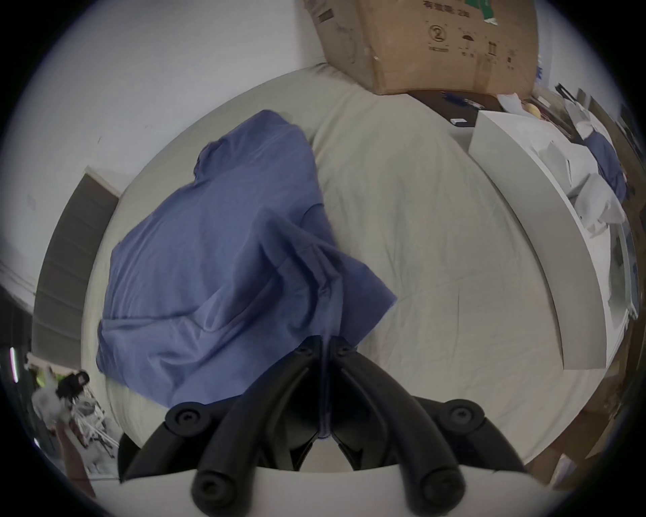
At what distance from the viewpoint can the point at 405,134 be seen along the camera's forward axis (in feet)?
0.679

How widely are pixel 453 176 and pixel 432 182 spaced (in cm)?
3.1

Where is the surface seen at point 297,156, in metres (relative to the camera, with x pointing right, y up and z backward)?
(-0.033, 0.131, -0.222)

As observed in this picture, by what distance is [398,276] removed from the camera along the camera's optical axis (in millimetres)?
145

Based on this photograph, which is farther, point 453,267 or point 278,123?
point 278,123

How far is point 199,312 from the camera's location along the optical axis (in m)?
0.177

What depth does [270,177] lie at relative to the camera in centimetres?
22.4

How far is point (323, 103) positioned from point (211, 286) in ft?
1.238

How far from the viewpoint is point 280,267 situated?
166 millimetres

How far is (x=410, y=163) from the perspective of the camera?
184mm

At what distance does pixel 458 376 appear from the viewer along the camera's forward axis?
102 mm

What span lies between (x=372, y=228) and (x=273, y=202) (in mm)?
112

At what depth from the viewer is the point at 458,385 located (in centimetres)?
9.9

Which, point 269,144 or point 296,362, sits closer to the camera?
point 296,362

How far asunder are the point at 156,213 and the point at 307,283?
1.179 ft

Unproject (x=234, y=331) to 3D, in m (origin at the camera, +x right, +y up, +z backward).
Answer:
(-0.082, -0.067, -0.158)

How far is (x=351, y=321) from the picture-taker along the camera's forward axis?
138mm

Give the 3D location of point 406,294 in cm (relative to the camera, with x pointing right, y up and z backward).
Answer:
(6.5, -2.7, -13.8)

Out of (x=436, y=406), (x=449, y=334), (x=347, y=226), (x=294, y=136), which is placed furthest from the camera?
(x=294, y=136)

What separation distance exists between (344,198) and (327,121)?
0.581 ft

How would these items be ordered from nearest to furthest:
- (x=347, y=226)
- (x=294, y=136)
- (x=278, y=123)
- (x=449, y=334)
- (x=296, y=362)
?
(x=296, y=362) → (x=449, y=334) → (x=347, y=226) → (x=294, y=136) → (x=278, y=123)

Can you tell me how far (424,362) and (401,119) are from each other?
12.20 inches

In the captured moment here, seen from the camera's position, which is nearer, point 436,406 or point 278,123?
point 436,406
